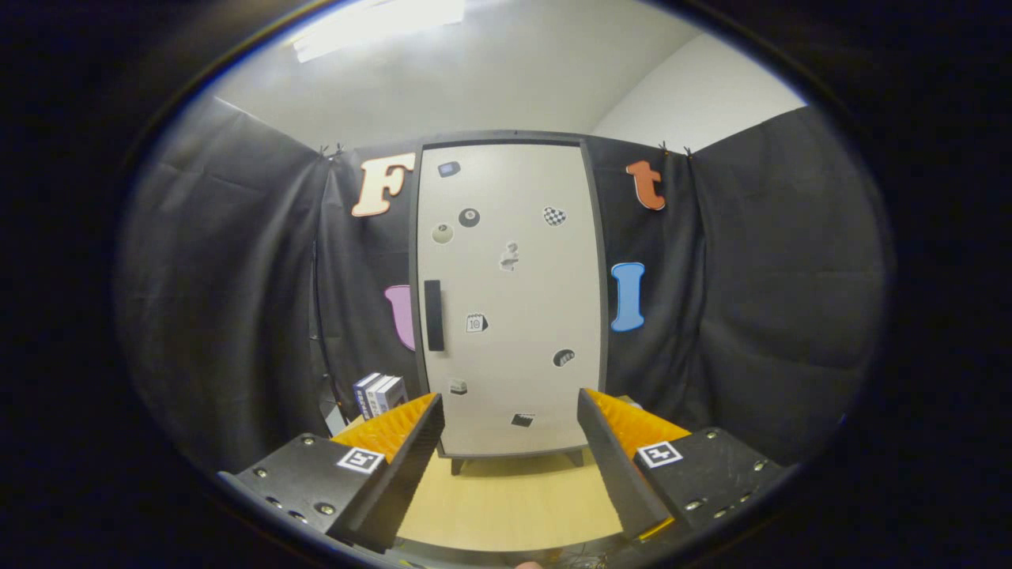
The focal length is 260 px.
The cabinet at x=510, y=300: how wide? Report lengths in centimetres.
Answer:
37.1 cm wide.
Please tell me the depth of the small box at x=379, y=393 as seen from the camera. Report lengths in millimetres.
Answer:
Around 655 mm.
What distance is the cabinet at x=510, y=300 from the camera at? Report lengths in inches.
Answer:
The cabinet at x=510, y=300 sits about 19.8 in away.
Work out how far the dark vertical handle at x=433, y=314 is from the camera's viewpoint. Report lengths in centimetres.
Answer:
Its depth is about 47.6 cm.
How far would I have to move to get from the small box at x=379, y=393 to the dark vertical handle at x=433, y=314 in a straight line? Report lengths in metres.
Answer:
0.429 m or so.
